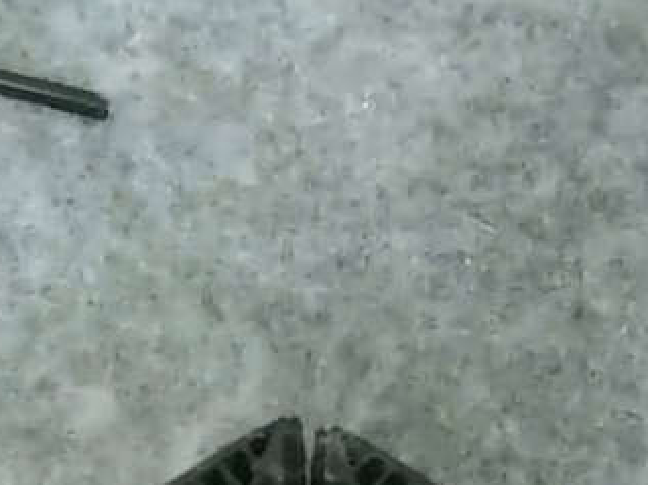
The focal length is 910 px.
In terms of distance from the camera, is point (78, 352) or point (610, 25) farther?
point (610, 25)

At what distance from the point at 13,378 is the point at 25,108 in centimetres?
4.2

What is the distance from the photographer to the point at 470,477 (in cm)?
14.4

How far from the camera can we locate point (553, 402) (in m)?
0.148

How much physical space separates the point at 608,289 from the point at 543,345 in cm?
1.6

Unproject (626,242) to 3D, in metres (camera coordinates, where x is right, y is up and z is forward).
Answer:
(0.052, 0.000, 0.156)

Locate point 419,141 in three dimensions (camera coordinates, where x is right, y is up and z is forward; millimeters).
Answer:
(16, 17, 155)

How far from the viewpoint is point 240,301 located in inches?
5.73

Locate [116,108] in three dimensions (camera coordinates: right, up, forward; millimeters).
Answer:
(-33, 21, 150)

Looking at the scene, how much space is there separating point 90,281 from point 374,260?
45 millimetres

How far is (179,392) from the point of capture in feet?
0.464

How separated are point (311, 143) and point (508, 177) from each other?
0.034 meters

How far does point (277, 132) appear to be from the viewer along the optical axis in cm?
15.3

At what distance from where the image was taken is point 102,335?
5.59 inches

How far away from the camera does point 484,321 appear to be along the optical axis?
0.150m

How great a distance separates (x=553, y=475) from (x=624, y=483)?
12 millimetres

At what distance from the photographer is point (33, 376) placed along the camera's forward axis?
0.140 m

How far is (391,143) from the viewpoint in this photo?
15.4 cm

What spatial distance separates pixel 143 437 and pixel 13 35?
0.219 feet
